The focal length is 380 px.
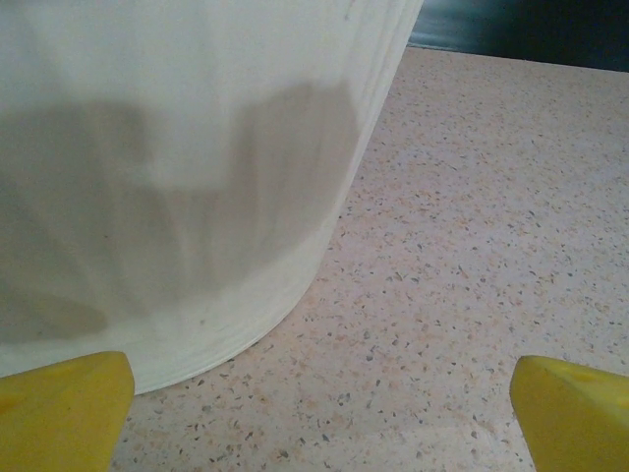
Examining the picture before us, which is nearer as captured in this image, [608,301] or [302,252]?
[302,252]

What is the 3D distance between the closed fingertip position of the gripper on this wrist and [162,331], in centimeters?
5.1

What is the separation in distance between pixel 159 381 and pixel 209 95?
4.66 inches

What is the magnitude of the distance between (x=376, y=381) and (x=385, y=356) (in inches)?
0.51

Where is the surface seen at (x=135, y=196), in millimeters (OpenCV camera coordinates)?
(-33, -7, 70)

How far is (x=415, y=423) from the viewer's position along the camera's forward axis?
0.520 ft

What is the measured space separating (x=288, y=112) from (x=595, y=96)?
0.490 meters

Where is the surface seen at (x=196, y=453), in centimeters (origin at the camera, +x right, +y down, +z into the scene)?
(-4.3, 8.0, 13.9)

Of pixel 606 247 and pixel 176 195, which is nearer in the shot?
pixel 176 195

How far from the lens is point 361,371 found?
0.558 feet

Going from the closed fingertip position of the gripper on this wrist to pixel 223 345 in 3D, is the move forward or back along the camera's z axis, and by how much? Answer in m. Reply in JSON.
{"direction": "forward", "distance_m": 0.053}

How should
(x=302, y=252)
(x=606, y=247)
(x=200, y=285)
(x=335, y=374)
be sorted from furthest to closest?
1. (x=606, y=247)
2. (x=335, y=374)
3. (x=302, y=252)
4. (x=200, y=285)

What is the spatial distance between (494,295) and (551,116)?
0.258 metres

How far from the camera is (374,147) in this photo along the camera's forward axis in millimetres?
289

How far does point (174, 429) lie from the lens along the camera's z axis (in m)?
0.143

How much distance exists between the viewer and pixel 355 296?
0.196 meters

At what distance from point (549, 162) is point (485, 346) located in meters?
0.204

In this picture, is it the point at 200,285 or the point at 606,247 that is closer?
the point at 200,285

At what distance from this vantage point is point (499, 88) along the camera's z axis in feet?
1.313

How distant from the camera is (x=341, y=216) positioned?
0.767 feet

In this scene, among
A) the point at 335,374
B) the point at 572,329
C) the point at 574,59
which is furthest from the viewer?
the point at 574,59

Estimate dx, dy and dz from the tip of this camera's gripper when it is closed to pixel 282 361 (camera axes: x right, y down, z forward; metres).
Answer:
(-0.015, 0.021, 0.075)

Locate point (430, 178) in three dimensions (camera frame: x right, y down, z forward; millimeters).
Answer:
(84, -41, 274)

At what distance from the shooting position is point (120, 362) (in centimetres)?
9.0

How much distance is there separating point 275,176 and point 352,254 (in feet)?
0.436

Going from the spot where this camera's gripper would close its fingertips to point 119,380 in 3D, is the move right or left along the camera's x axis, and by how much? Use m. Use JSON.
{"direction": "left", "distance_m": 0.047}

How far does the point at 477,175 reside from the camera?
0.286 m
